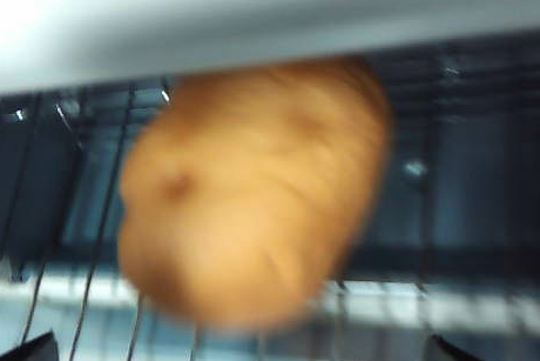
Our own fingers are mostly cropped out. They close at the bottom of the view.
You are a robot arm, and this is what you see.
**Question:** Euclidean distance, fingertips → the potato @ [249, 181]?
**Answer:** 4.2 cm

